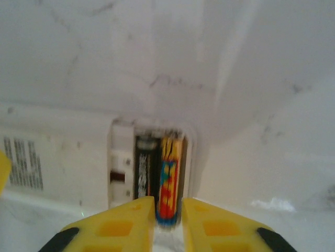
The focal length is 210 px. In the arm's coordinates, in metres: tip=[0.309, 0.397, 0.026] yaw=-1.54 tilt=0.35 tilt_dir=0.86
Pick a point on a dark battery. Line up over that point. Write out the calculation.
Dark battery: pixel (143, 168)
Going straight down, the gripper lands at: (168, 207)
Offset right in the image ≈ -0.011 m
Offset up in the image ≈ 0.018 m
Image right, in the arm's axes = (cos(yaw), sin(yaw)) = (cos(-1.54), sin(-1.54)) = (0.031, -1.000)
Image up, in the arm's axes = (-sin(yaw), cos(yaw)) = (1.000, 0.031)
Move = offset right × image right + offset up × image up = -0.011 × (0.031, -1.000) + 0.018 × (1.000, 0.031) = (0.018, 0.012) m
Goal = tip + move = (0.309, 0.397) + (0.018, 0.012) = (0.327, 0.409) m
Distance to move = √(0.018² + 0.012²) = 0.022 m
Lined up before moving (within 0.02 m)? 0.022 ≥ 0.02, so no
